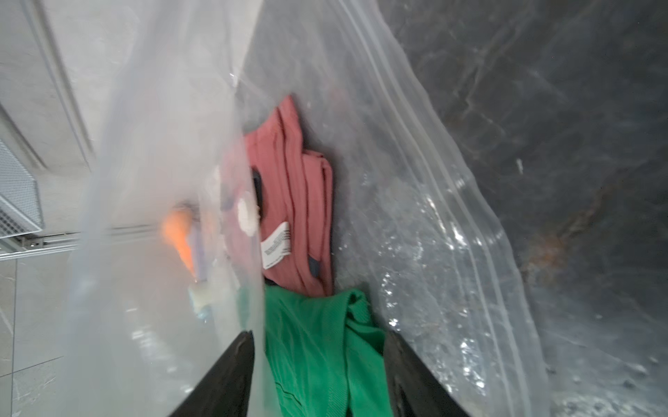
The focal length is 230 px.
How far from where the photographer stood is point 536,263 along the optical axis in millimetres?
105

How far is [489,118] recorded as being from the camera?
0.12 meters

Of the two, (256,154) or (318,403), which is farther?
(256,154)

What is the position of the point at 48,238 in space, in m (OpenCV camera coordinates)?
(-0.754, 0.075, 0.637)

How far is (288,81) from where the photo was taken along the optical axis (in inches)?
10.08

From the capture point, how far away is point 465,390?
136mm

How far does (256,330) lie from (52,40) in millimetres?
423

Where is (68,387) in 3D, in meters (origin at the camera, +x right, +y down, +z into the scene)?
(-0.593, 0.387, 0.539)

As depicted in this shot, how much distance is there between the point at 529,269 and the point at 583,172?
1.71 inches

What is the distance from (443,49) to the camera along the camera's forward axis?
129mm

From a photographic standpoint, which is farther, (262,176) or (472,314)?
(262,176)

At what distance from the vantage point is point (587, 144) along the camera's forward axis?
0.09 meters

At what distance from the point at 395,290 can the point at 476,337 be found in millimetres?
53

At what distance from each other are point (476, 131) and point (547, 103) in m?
0.03

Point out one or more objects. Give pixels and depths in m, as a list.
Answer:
- red garment (296, 180): 0.243 m
- green garment (325, 317): 0.214 m

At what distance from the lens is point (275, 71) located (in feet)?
0.92

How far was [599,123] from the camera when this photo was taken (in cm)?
8.7

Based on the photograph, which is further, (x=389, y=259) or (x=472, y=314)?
(x=389, y=259)
